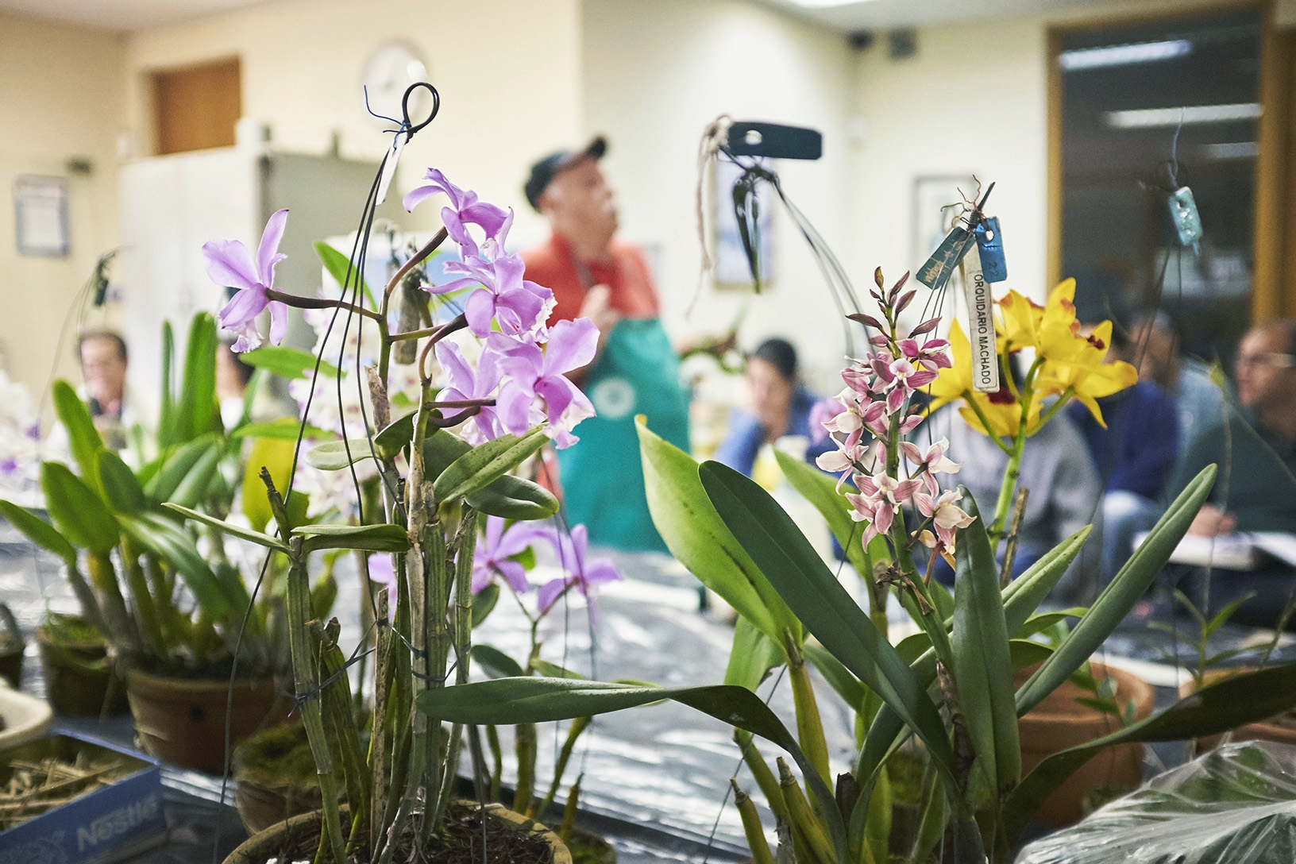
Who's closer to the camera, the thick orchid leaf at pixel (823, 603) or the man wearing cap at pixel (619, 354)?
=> The thick orchid leaf.
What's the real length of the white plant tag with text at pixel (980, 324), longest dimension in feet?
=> About 0.4 feet.
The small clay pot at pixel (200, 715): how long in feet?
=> About 0.5 feet.
